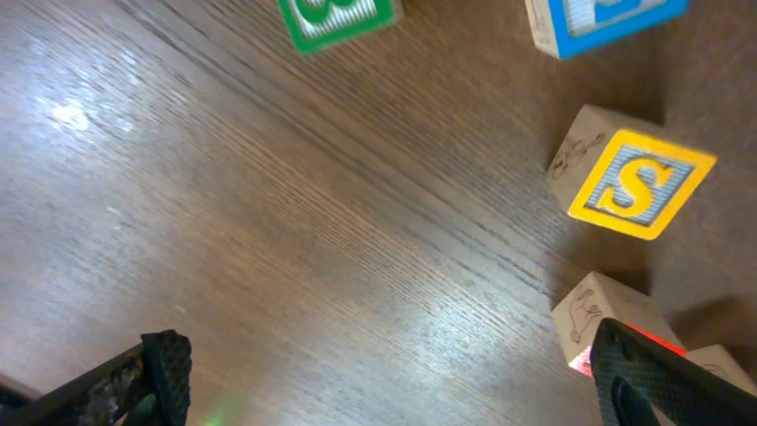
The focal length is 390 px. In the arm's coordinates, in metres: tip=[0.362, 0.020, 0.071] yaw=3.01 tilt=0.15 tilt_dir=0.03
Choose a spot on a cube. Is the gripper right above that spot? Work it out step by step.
Cube: pixel (327, 23)
Where the gripper would land: (405, 208)
Error right in the image ≈ -0.022 m
Error up in the image ≈ 0.072 m
Image right, in the arm's axes = (cos(yaw), sin(yaw)) = (cos(3.01), sin(3.01)) = (-0.991, 0.131)
Image up, in the arm's axes = (-sin(yaw), cos(yaw)) = (-0.131, -0.991)
Move = error right · image right + error up · image up = -0.022 · (-0.991, 0.131) + 0.072 · (-0.131, -0.991) = (0.012, -0.074) m
New position = tip + move = (0.362, 0.020) + (0.012, -0.074) = (0.374, -0.054) m
Distance to move = √(0.012² + (-0.074)²) = 0.075 m
Lined up (within 0.02 m)? 0.075 ≥ 0.02, so no
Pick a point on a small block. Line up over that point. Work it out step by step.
Small block: pixel (711, 356)
Where the gripper would land: (405, 208)
Error right in the image ≈ 0.140 m
Error up in the image ≈ -0.061 m
Image right, in the arm's axes = (cos(yaw), sin(yaw)) = (cos(3.01), sin(3.01)) = (-0.991, 0.131)
Image up, in the arm's axes = (-sin(yaw), cos(yaw)) = (-0.131, -0.991)
Move = error right · image right + error up · image up = 0.140 · (-0.991, 0.131) + (-0.061) · (-0.131, -0.991) = (-0.131, 0.079) m
New position = tip + move = (0.362, 0.020) + (-0.131, 0.079) = (0.231, 0.099) m
Distance to move = √((-0.131)² + 0.079²) = 0.153 m
Lined up before the move (within 0.02 m)? 0.153 ≥ 0.02, so no
